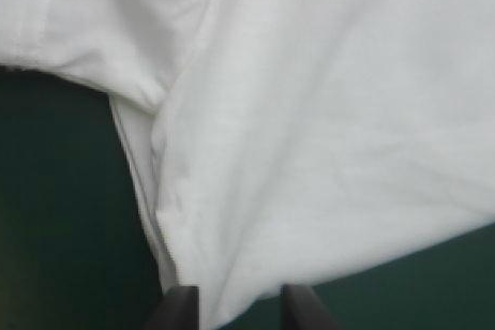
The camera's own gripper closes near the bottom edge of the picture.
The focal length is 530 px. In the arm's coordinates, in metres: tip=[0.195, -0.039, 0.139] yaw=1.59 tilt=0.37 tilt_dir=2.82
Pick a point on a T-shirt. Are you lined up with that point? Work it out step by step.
T-shirt: pixel (327, 114)
Where the gripper would land: (223, 280)
Error right in the picture ≈ 0.040 m
Error up in the picture ≈ 0.055 m
Picture right, in the arm's axes = (cos(yaw), sin(yaw)) = (cos(1.59), sin(1.59)) = (-0.019, 1.000)
Picture up, in the arm's axes = (-sin(yaw), cos(yaw)) = (-1.000, -0.019)
Move = error right × picture right + error up × picture up = 0.040 × (-0.019, 1.000) + 0.055 × (-1.000, -0.019) = (-0.056, 0.039) m
Target = tip + move = (0.195, -0.039) + (-0.056, 0.039) = (0.139, 0.000) m
Length of the move = √((-0.056)² + 0.039²) = 0.068 m
Lined up (within 0.02 m)? 0.068 ≥ 0.02, so no
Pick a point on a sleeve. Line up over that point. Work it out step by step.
Sleeve: pixel (108, 21)
Where the gripper would land: (223, 280)
Error right in the picture ≈ -0.033 m
Error up in the picture ≈ 0.083 m
Picture right, in the arm's axes = (cos(yaw), sin(yaw)) = (cos(1.59), sin(1.59)) = (-0.019, 1.000)
Picture up, in the arm's axes = (-sin(yaw), cos(yaw)) = (-1.000, -0.019)
Move = error right × picture right + error up × picture up = -0.033 × (-0.019, 1.000) + 0.083 × (-1.000, -0.019) = (-0.082, -0.035) m
Target = tip + move = (0.195, -0.039) + (-0.082, -0.035) = (0.113, -0.074) m
Length of the move = √((-0.082)² + (-0.035)²) = 0.089 m
Lined up already (within 0.02 m)? 0.089 ≥ 0.02, so no
